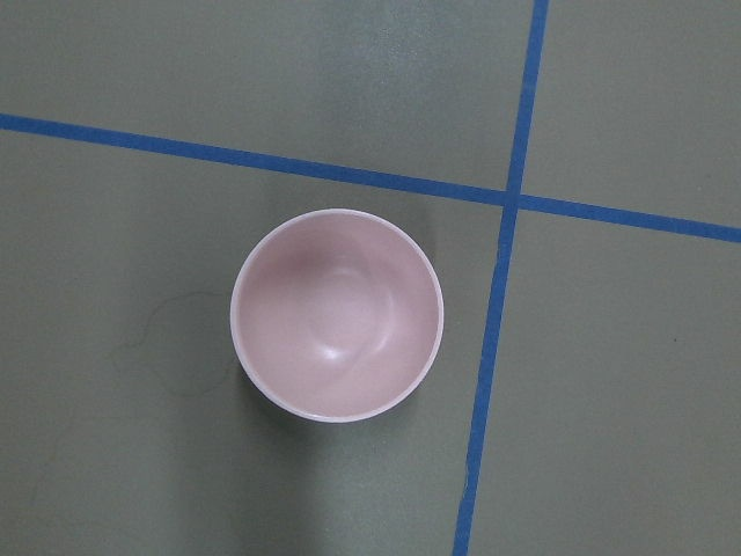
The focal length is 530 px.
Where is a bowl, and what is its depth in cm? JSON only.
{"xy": [336, 316], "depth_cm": 36.2}
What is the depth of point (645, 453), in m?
0.368
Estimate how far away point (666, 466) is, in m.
0.368
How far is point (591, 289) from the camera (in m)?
0.369
